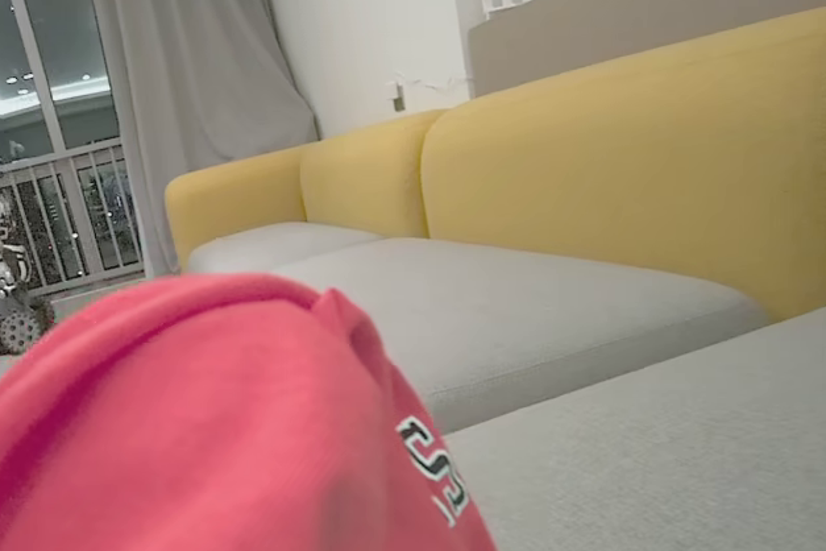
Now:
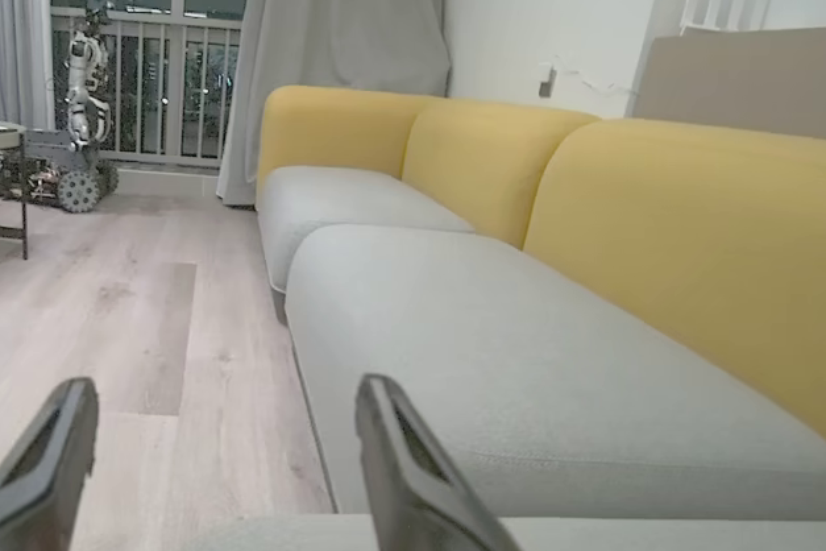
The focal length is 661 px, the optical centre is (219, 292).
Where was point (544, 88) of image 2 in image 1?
[397, 103]
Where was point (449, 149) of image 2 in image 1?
[342, 178]
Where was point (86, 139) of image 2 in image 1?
[12, 283]
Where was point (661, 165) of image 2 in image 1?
[506, 124]
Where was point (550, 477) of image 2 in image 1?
[496, 385]
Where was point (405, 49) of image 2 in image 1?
[275, 111]
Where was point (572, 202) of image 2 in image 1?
[453, 181]
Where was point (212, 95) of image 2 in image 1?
[116, 214]
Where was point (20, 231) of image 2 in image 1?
out of view
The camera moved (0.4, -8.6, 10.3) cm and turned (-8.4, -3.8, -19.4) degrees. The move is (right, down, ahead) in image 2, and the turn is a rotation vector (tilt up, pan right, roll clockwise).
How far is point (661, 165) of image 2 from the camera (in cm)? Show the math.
Match in image 1: (506, 124)
Lens distortion: small
With the camera's turn undone = (506, 124) rotated by (8.4, 3.8, 19.4) degrees = (632, 133)
Parallax in y = 133 - 165 = -32 px
Pixels from centre = 133 - 292 = -159 px
Depth = (focal length × move down - pixels from centre × move ahead) / parallax = (661 × (-8.6) - (-159) × 10.3) / (-32) = (-5684.6 - (-1637.7)) / (-32) = -4046.9 / (-32) = 126.5 cm
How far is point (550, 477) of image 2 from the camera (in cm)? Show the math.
Match in image 1: (496, 385)
Lens distortion: small
With the camera's turn undone = (496, 385) rotated by (8.4, 3.8, 19.4) degrees = (511, 385)
Parallax in y = 385 - 477 = -92 px
Pixels from centre = 385 - 292 = 93 px
Depth = (focal length × move down - pixels from centre × move ahead) / parallax = (661 × (-8.6) - 93 × 10.3) / (-92) = (-5684.6 - 957.9) / (-92) = -6642.5 / (-92) = 72.2 cm
